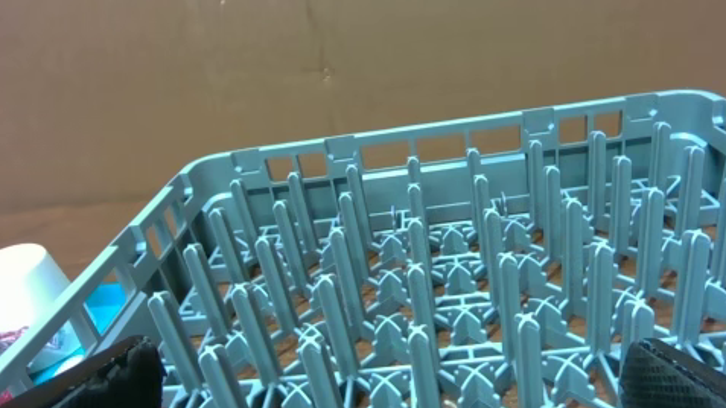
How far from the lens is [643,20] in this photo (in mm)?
511

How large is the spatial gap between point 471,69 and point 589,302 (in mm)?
336

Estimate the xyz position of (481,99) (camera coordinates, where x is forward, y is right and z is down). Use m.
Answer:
(0.578, 0.142, -0.124)

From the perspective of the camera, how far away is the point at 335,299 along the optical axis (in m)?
0.309

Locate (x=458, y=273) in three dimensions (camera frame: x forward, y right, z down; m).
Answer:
(0.420, 0.082, 0.059)

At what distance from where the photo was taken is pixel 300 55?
584 millimetres

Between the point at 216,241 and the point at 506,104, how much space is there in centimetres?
35.9

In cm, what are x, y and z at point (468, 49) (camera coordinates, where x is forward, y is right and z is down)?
(55.2, 12.1, -17.7)

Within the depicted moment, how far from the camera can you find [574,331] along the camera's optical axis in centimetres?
35.6

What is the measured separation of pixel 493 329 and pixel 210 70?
1.486 ft

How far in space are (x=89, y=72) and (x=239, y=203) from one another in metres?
0.318

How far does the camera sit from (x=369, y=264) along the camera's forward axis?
47.5 centimetres

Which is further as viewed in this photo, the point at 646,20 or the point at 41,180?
the point at 41,180

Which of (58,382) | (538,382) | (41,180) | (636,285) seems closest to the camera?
(58,382)

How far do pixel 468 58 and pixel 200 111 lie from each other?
1.121 feet

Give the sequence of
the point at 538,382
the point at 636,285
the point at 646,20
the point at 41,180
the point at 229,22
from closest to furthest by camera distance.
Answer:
the point at 538,382 → the point at 636,285 → the point at 646,20 → the point at 229,22 → the point at 41,180

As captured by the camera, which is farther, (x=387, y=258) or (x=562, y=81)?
(x=562, y=81)

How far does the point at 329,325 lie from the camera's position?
31.6 cm

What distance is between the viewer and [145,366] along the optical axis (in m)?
0.093

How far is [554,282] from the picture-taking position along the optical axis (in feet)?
1.326

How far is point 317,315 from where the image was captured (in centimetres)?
42.0

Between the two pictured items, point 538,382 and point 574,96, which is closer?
point 538,382

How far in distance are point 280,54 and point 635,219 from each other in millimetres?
422
